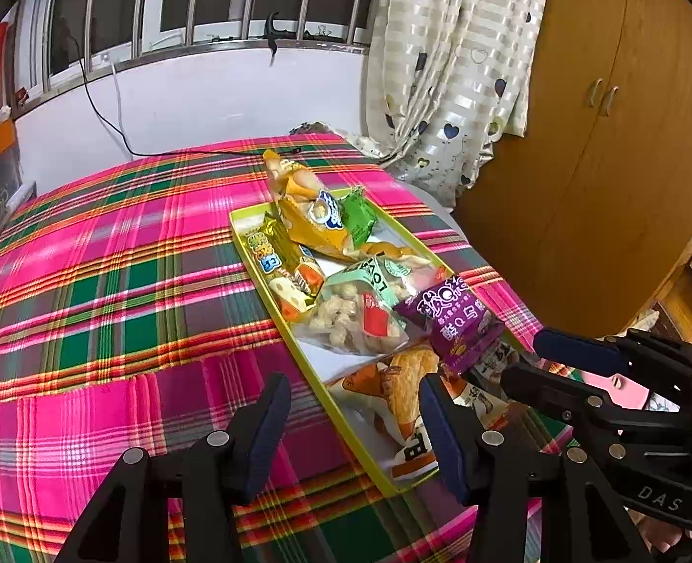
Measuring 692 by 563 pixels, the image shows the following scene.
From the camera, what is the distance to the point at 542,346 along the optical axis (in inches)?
5.71

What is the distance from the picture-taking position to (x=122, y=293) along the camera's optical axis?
0.23m

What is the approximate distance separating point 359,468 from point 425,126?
86.0cm

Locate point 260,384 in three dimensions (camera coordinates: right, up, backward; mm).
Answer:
(-60, -71, -196)

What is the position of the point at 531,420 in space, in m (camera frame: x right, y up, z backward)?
(0.155, -0.113, -0.195)

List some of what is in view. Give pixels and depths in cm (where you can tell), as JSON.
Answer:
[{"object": "plaid cloth", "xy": [109, 278], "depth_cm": 24.2}, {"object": "wooden wardrobe", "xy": [598, 170]}, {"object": "smooth card tray", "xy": [276, 312], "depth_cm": 20.9}, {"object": "black cable", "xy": [109, 121]}]

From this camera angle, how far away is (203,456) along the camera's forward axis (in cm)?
6.4

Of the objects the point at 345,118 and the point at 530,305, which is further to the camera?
the point at 530,305

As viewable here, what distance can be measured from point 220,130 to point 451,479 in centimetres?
84.1

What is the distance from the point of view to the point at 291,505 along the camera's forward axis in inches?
5.51

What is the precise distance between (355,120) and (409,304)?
0.78 meters

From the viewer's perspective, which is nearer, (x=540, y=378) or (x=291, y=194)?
(x=540, y=378)

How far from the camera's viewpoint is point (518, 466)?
5.8 cm

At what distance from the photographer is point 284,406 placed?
103mm

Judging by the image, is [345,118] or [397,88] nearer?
[397,88]

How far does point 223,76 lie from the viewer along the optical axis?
57.9cm

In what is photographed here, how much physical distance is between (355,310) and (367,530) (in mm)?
142

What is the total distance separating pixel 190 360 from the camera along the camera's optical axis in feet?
0.65
